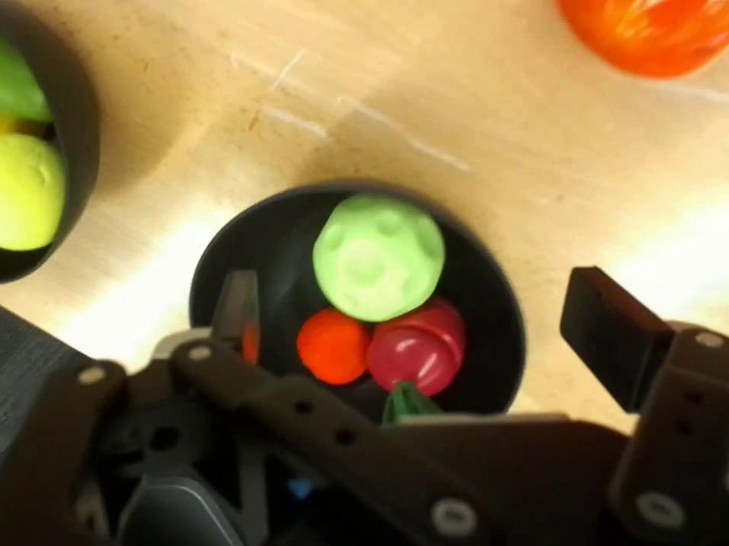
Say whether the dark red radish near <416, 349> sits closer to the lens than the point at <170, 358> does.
Nope.
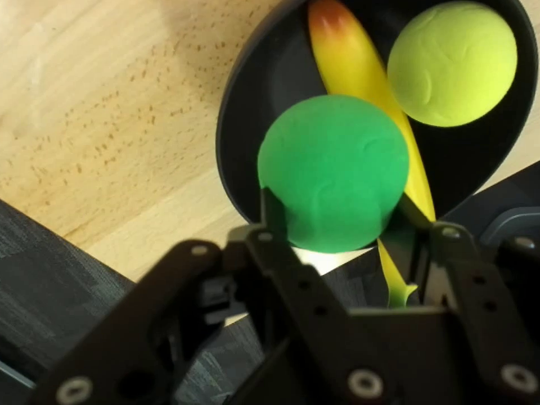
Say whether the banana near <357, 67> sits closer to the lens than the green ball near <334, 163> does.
Nope.
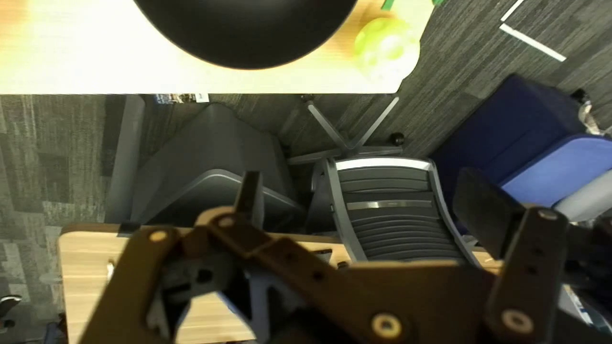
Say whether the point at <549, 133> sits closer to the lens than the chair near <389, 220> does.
Nope.
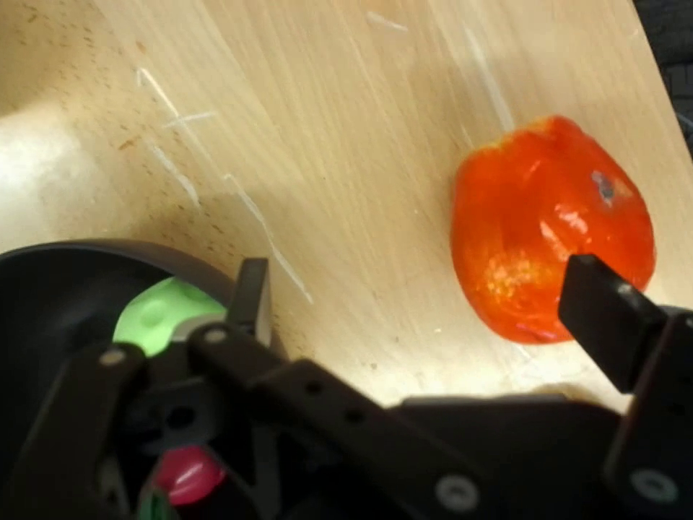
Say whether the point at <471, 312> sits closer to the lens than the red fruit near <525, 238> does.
Nope.
